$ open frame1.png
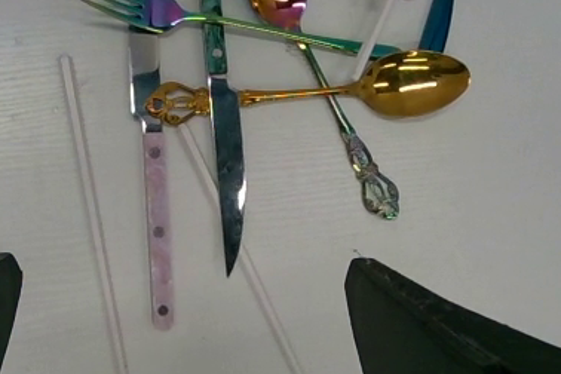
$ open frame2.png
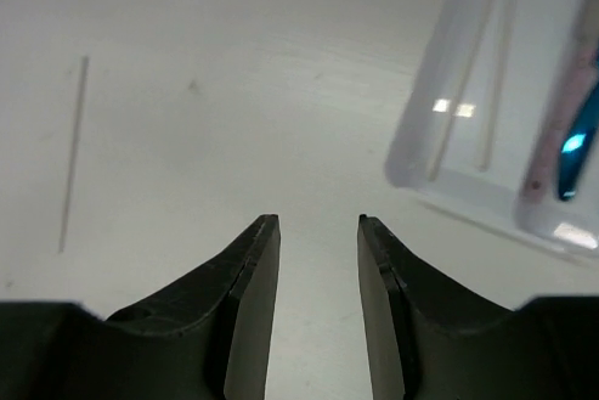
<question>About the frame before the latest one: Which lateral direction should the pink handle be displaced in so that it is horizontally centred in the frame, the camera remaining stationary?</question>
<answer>Right.</answer>
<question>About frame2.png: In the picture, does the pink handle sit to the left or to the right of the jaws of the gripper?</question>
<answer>Right.</answer>
